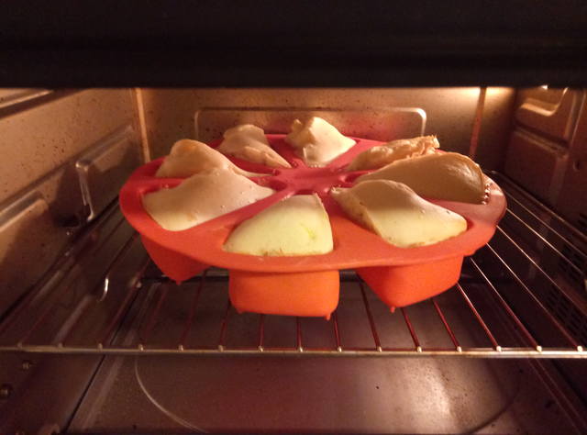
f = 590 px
Q: What's the as-the-crow-flies distance from the pale dough wedge seen at (398, 213) to pixel (283, 289)? Tell me briefly.
A: Around 92 millimeters.
Q: how far is pixel (150, 17) from the orange silicone mold seen at (307, 270) in real life
Tell me briefly.
A: Looks like 178 millimeters.
Q: How far away does the orange silicone mold seen at (307, 270) sit from the point where this was shot? Tell me briefly.
A: Approximately 362 millimeters.
Q: Distance from pixel (506, 25) to pixel (296, 238)? Tell me briefly.
A: 189 millimeters
Q: depth of pixel (296, 238)
Answer in a sentence.
A: Its depth is about 384 millimeters.
Q: What's the camera's distance to the pale dough wedge seen at (398, 213)? Tell me briefly.
A: Close to 397 millimeters.
Q: Give me the range from the camera to pixel (150, 17). Tell me briefly.
A: 243 millimeters or so.
